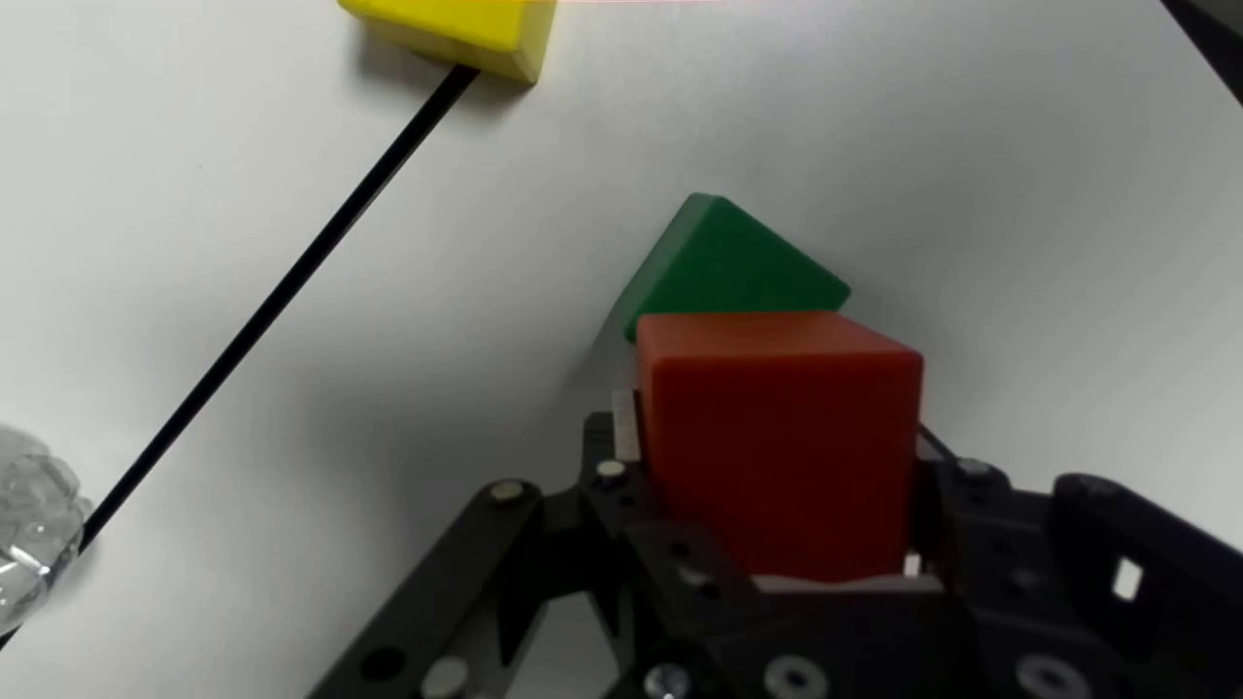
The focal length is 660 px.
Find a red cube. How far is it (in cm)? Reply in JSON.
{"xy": [776, 456], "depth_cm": 13.1}
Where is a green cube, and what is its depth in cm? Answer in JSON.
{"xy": [737, 262], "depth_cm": 18.9}
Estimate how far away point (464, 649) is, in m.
0.090
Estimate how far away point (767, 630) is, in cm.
7.8
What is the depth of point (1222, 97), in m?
0.229
